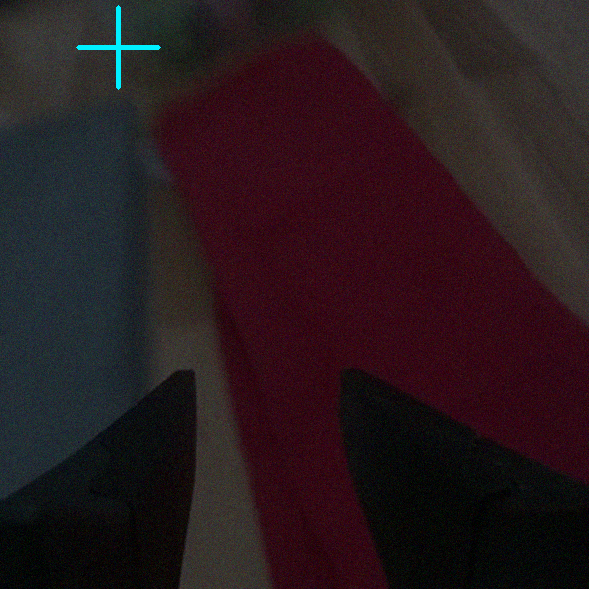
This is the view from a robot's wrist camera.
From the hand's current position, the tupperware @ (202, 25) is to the left.
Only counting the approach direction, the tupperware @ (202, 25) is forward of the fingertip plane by 26.9 centimeters.
